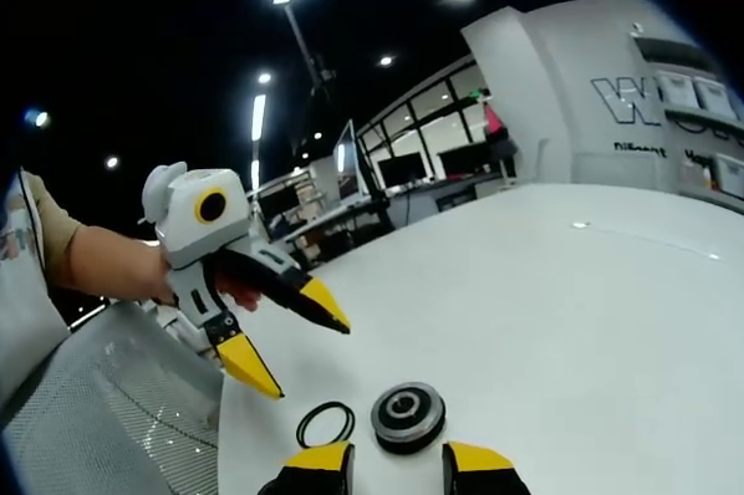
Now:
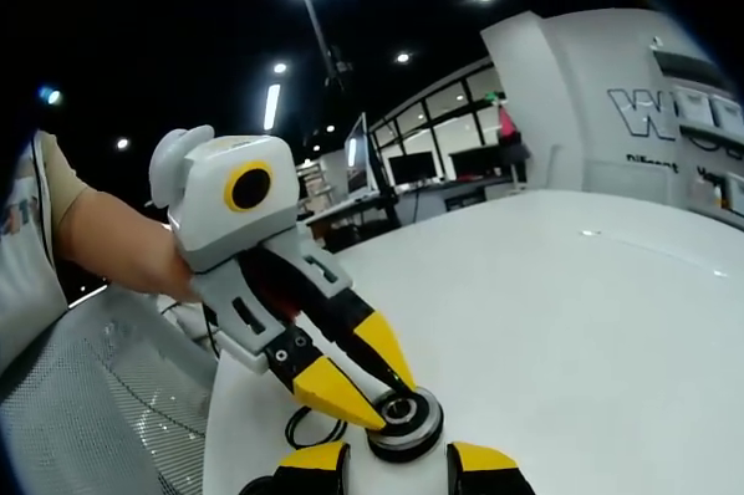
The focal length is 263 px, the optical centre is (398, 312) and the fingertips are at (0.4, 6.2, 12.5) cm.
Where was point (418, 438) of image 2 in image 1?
[422, 430]
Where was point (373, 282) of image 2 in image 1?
[369, 286]
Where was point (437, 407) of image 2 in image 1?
[439, 400]
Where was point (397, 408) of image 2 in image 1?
[401, 403]
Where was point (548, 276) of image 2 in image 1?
[542, 271]
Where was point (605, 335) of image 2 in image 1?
[600, 325]
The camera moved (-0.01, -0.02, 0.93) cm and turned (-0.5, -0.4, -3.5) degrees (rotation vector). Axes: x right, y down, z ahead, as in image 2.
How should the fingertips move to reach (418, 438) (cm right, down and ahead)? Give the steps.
In image 1: (422, 430)
Lens distortion: small
With the camera's turn undone = (422, 430) rotated by (0.5, 0.4, 3.5) degrees = (417, 429)
Shift in y = 429 - 438 = -9 px, too small to triangulate
Depth ≈ 11.9 cm
Right of the camera ≈ 1.0 cm
Down from the camera ≈ 6.2 cm
From the fingertips = (right, down, depth) - fingertips = (1.0, 6.2, 11.9) - (0.4, 6.2, 12.5) = (0.6, 0.0, -0.6) cm
Is that point where the fingertips would close? yes
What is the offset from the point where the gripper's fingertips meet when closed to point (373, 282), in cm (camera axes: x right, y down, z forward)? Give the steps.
In image 1: (369, 286)
Lens distortion: small
With the camera's turn undone = (369, 286) rotated by (0.5, 0.4, 3.5) degrees = (373, 282)
Shift in x = 373 - 373 = 0 px, too small to triangulate
Depth ≈ 36.2 cm
Right of the camera = (x - centre x) × depth / focal length = (373 - 398) × 36.2 / 263 = -3.4 cm
Down from the camera = (y - centre y) × depth / focal length = (282 - 312) × 36.2 / 263 = -4.1 cm
From the fingertips = (right, down, depth) - fingertips = (-3.4, -4.1, 36.2) - (0.4, 6.2, 12.5) = (-3.8, -10.3, 23.7) cm
Is that point where the fingertips would close? no
